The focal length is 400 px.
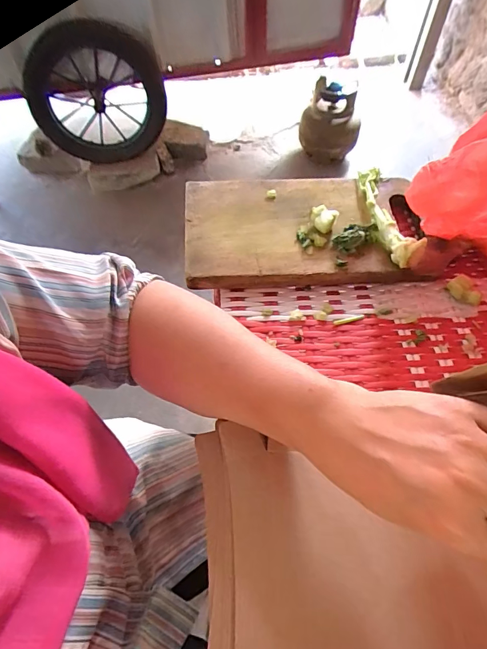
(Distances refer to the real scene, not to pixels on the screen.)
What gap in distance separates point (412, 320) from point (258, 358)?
0.189 meters

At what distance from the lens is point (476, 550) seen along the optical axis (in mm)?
193

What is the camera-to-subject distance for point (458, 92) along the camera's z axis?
1.965m

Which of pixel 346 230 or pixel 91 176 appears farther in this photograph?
pixel 91 176

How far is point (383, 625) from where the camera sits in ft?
0.809

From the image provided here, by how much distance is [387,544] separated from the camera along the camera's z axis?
26.8 cm

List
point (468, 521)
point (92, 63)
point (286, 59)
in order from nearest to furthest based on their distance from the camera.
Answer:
point (468, 521) → point (92, 63) → point (286, 59)

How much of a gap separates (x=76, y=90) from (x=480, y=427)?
61.43 inches

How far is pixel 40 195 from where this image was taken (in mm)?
1670

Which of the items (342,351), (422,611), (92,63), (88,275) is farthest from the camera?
(92,63)

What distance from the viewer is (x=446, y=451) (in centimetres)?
20.6

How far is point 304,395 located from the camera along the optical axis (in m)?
0.246

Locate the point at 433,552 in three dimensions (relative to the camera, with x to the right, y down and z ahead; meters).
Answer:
(0.125, 0.150, 0.266)

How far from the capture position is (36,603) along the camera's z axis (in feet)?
0.753

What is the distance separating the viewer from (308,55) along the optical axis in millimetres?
1455

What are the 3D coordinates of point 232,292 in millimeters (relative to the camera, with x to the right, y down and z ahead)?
(-10, -31, 394)

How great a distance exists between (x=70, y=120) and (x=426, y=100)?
1.796m

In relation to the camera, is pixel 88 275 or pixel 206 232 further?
pixel 206 232

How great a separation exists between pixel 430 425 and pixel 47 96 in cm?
158.6

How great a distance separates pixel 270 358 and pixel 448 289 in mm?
233

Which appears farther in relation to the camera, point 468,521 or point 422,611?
point 422,611

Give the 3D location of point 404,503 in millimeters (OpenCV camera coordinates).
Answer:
(83, 92, 207)

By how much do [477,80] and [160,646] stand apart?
93.55 inches
